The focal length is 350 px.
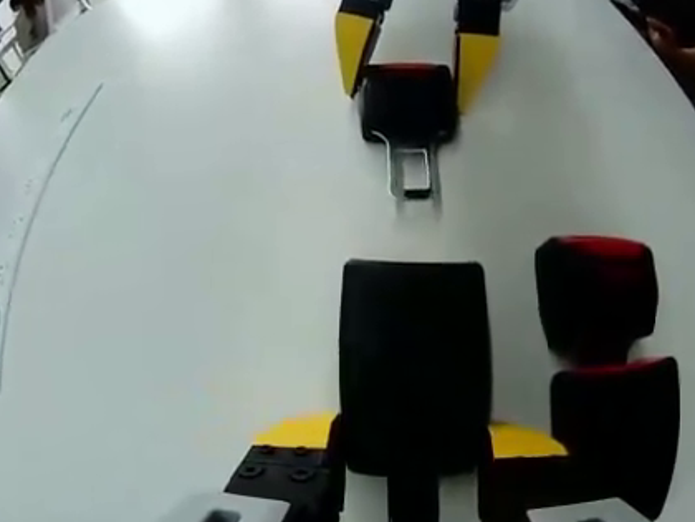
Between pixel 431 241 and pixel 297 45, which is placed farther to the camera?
pixel 297 45

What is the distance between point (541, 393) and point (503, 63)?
20.5cm

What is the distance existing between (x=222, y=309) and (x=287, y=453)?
83 mm

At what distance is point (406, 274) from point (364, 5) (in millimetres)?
147

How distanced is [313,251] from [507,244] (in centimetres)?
8.7

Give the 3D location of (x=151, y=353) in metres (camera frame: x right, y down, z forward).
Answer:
(-0.095, 0.044, 0.145)

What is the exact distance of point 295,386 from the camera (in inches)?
5.25

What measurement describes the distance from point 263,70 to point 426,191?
147 mm

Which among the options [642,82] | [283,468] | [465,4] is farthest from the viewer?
[642,82]

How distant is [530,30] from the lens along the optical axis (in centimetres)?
21.0

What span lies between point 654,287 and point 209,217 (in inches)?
8.15

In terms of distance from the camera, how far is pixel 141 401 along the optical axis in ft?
0.446

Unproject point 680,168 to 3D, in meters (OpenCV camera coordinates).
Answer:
(0.220, -0.062, 0.149)

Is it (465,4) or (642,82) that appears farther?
(642,82)

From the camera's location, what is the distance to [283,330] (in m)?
0.143

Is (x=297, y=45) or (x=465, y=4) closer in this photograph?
(x=465, y=4)

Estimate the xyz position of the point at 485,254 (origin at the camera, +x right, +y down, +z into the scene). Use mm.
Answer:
(60, -3, 145)

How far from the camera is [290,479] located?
7.0 cm

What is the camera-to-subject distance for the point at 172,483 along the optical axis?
0.395 ft

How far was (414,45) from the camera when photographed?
0.206 metres

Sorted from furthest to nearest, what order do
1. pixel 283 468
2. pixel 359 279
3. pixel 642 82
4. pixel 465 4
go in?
pixel 642 82
pixel 465 4
pixel 359 279
pixel 283 468

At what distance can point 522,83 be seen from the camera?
184mm

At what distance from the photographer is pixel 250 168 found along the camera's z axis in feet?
0.582
